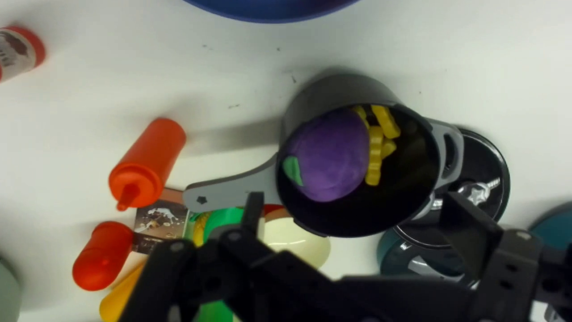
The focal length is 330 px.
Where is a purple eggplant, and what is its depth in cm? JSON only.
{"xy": [332, 154], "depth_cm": 22.6}
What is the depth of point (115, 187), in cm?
21.4
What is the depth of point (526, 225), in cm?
36.8
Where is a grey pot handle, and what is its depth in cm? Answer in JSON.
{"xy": [236, 190], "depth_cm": 24.1}
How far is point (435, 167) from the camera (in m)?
0.23
